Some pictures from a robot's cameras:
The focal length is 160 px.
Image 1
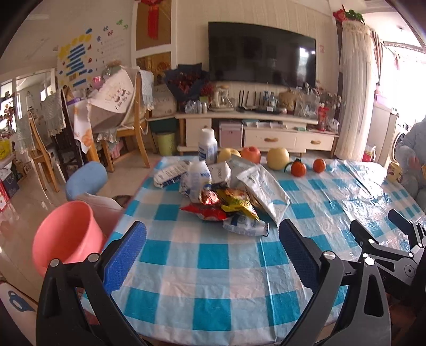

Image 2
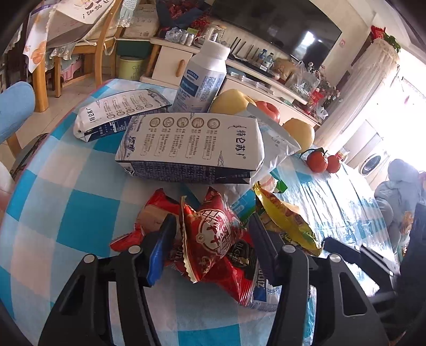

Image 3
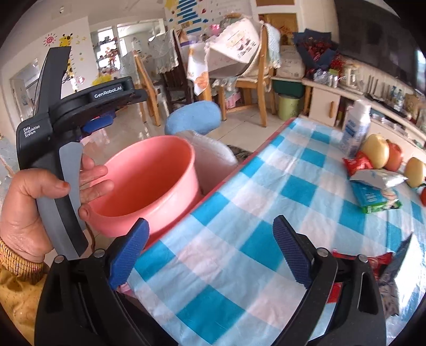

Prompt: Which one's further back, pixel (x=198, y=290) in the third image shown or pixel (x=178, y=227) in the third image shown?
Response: pixel (x=178, y=227) in the third image shown

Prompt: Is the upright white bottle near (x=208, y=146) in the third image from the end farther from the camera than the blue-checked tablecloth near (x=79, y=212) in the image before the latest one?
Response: yes

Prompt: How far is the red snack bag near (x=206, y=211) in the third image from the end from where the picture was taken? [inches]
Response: roughly 13.3 inches

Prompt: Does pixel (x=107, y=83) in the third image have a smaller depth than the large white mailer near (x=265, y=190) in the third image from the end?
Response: yes

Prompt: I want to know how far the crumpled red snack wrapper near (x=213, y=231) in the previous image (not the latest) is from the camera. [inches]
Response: roughly 3.6 inches

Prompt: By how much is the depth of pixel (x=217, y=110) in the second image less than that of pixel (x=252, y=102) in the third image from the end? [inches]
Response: 56.0 inches

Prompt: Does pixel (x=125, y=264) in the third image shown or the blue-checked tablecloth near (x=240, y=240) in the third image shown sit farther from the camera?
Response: the blue-checked tablecloth near (x=240, y=240) in the third image shown

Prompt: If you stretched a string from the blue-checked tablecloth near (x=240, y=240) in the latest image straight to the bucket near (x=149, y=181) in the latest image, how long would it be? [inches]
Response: roughly 10.0 inches

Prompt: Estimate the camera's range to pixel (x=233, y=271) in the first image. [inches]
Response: roughly 9.7 inches

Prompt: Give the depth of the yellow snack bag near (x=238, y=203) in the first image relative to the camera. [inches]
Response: roughly 12.3 inches

